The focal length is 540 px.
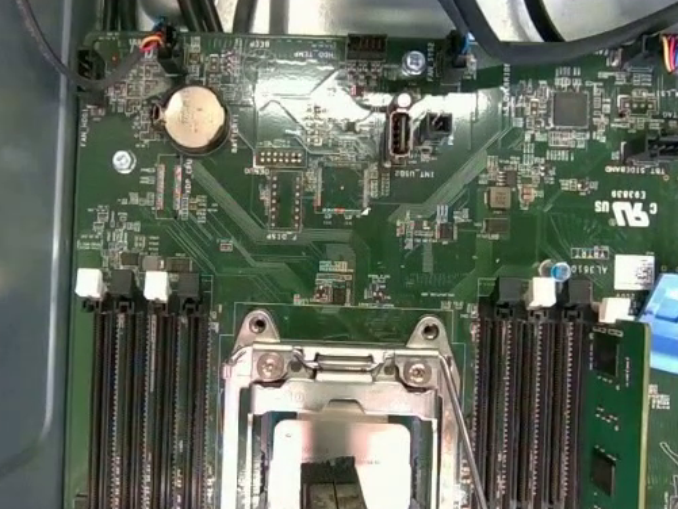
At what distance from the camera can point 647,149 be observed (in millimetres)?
172

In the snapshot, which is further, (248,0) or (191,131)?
(248,0)

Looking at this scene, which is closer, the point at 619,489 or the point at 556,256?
the point at 619,489

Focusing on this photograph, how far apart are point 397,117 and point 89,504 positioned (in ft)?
0.518

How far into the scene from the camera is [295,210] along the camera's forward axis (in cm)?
17.6

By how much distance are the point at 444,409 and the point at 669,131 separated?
0.117m

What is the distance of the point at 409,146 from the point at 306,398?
84mm

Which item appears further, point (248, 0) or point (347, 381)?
point (248, 0)

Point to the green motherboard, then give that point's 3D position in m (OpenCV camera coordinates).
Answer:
(315, 205), at (-0.008, -0.016, 0.176)

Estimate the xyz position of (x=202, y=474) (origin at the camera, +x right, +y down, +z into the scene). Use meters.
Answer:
(-0.044, 0.071, 0.169)

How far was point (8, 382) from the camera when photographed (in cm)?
14.0

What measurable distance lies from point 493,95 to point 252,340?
0.368ft

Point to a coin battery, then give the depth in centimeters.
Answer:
(195, 118), 16.9 centimeters

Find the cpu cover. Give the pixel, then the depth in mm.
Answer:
[336,387], 168 mm

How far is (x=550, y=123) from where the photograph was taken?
0.182 metres

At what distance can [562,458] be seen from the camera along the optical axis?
0.174 meters

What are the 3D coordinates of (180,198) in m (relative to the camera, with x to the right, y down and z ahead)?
(-0.052, -0.018, 0.174)

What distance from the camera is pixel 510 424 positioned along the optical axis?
0.174 m

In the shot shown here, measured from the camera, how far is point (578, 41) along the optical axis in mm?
175

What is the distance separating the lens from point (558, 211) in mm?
181
